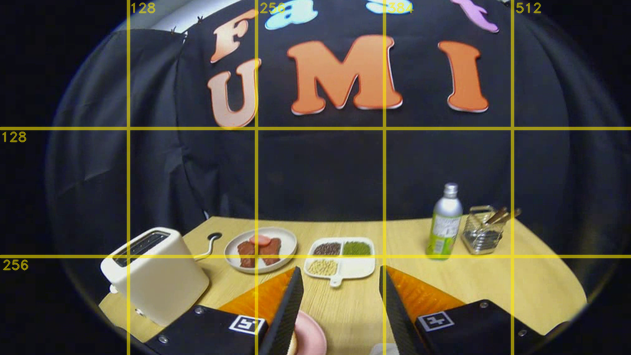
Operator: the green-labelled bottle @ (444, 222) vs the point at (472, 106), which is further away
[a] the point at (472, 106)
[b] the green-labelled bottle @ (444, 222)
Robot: a
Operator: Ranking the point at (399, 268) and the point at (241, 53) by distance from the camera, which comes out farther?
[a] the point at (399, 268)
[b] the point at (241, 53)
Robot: b
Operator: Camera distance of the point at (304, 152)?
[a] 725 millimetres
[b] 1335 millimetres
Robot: a
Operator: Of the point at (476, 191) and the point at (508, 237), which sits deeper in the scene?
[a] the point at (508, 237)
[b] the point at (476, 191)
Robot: b
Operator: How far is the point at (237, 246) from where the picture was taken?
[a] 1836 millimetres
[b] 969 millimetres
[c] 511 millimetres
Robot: c
